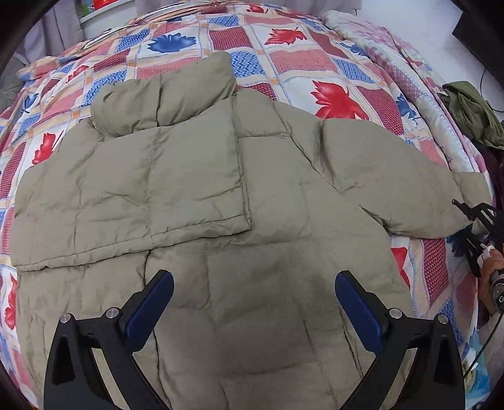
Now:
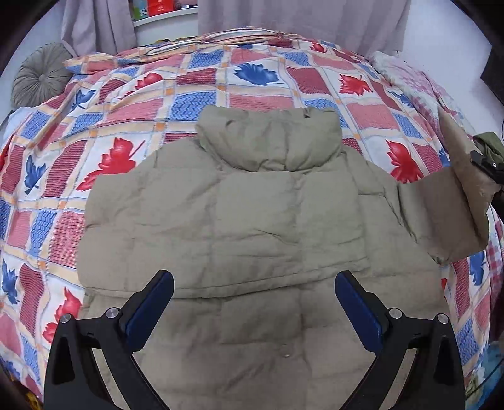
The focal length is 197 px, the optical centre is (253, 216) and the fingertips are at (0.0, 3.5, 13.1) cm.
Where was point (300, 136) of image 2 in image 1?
[176, 88]
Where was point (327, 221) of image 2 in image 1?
[186, 172]
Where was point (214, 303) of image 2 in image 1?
[80, 271]
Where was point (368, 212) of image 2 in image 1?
[256, 156]
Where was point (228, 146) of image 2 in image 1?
[105, 117]
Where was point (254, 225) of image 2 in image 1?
[106, 188]
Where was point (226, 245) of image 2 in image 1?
[85, 212]
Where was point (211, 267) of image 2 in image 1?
[74, 235]
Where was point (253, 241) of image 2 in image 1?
[104, 205]
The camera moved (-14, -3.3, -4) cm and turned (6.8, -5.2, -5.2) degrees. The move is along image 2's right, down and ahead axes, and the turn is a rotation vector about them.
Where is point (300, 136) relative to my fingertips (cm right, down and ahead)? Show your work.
Match in image 1: (176, 88)
Lens distortion: too large to triangulate
Estimated depth ≈ 27.3 cm
Right of the camera ≈ 7.1 cm
Down from the camera ≈ -12.1 cm
From the fingertips = (right, down, depth) − fingertips = (7.1, -12.1, 27.3) − (0.0, 3.5, 13.1) = (7.1, -15.6, 14.2) cm
Would closing now pinch that exact spot? no
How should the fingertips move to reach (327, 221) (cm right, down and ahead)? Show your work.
Match in image 1: (186, 172)
Lens distortion: small
Without the rotation = (186, 172) rotated by (-6.8, 5.2, 5.2) degrees = (210, 192)
Disparity in x = 210 − 327 = -117 px
Pixels from centre = 210 − 253 = -43 px
Depth = (focal length × move right − pixels from centre × move ahead) / disparity = (197 × (-14) − (-43) × (-4)) / (-117) = (-2758 − 172) / (-117) = -2930 / (-117) = 25.0 cm
Right of the camera ≈ 9.9 cm
Down from the camera ≈ 0.6 cm
From the fingertips = (right, down, depth) − fingertips = (9.9, 0.6, 25.0) − (0.0, 3.5, 13.1) = (9.9, -2.9, 11.9) cm
Would closing now pinch that exact spot? no
